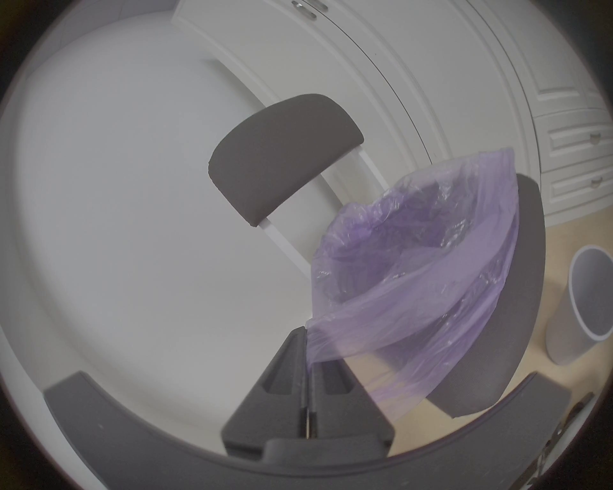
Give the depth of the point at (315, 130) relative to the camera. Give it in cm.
About 34.5cm.
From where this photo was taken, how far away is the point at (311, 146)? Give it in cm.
About 34.4cm.
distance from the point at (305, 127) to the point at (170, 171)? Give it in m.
About 0.459m.
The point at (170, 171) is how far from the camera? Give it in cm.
About 42.5cm.
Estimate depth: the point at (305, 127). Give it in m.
About 0.336m.
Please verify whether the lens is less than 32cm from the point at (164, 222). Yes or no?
No.
